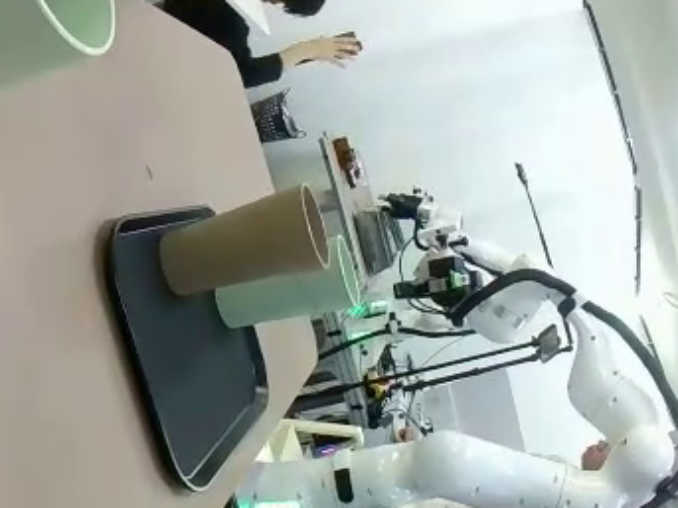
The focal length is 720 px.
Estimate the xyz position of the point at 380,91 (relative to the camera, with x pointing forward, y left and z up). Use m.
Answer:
(3.280, -0.200, 0.753)

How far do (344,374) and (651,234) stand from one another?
7.712ft

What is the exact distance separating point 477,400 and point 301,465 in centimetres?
173.4

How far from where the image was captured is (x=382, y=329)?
8.769 ft

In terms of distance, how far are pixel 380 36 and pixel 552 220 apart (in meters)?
1.26

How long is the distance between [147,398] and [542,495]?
0.72m

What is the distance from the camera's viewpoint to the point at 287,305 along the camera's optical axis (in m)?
0.82

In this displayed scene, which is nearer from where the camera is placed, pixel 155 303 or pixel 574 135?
pixel 155 303

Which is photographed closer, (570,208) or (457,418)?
(457,418)

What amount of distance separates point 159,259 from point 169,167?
0.15 meters

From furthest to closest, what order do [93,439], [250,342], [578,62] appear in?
[578,62]
[250,342]
[93,439]

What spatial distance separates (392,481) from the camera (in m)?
1.13

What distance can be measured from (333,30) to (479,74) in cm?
70.3

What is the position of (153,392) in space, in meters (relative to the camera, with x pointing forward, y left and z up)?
(0.580, 0.155, -0.115)

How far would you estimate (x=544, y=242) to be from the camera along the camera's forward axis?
11.801 feet

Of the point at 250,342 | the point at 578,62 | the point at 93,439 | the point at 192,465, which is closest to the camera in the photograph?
the point at 93,439

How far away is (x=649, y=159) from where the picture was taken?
3789mm

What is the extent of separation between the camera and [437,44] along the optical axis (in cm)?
318.1

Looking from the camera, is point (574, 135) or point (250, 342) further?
point (574, 135)

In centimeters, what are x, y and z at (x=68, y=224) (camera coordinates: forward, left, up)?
(54.4, 21.4, 2.6)

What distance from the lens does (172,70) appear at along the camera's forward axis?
35.77 inches

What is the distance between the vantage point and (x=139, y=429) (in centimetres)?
56.6

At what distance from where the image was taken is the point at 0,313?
42.6 centimetres
